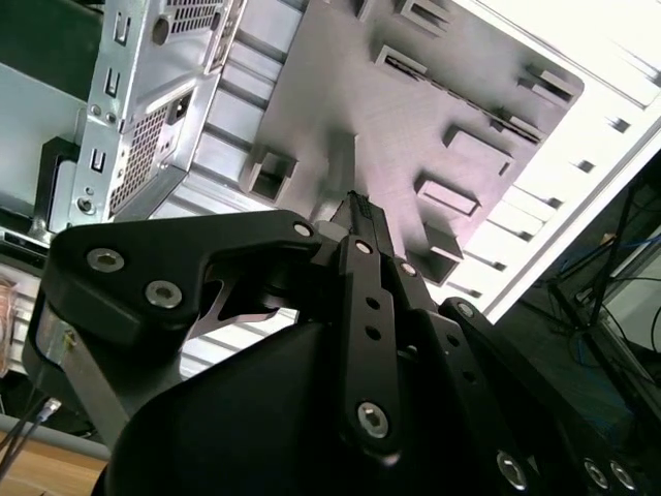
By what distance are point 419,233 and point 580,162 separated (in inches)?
5.93

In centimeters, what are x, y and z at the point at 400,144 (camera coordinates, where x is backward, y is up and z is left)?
(-34.2, 8.5, -5.9)

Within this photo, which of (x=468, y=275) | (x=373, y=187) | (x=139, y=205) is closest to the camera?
(x=139, y=205)

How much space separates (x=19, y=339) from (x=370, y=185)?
466 millimetres

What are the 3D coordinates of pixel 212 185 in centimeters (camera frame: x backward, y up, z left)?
(-37.6, 5.5, 10.8)

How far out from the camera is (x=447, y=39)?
30.0cm

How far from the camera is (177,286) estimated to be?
0.077 meters

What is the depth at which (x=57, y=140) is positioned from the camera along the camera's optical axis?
0.629 ft

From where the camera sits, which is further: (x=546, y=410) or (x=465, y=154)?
(x=465, y=154)

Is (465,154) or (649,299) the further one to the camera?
(649,299)

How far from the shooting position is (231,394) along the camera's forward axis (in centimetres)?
6.4

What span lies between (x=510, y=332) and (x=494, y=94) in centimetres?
136.1

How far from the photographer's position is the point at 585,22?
0.295m

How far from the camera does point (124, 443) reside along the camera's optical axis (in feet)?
0.172

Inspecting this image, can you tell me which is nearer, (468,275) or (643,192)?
(468,275)

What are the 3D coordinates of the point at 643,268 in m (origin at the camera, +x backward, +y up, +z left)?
(-1.184, -0.066, -0.922)

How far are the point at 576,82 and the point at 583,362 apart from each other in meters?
1.596

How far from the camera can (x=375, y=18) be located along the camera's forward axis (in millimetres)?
294

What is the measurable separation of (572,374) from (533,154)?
160.5cm

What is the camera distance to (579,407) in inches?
67.97

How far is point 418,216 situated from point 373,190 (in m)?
0.050

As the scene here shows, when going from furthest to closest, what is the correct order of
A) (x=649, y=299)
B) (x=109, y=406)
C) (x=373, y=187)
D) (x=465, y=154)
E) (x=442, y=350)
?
1. (x=649, y=299)
2. (x=373, y=187)
3. (x=465, y=154)
4. (x=442, y=350)
5. (x=109, y=406)

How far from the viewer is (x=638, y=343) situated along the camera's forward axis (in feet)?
4.501
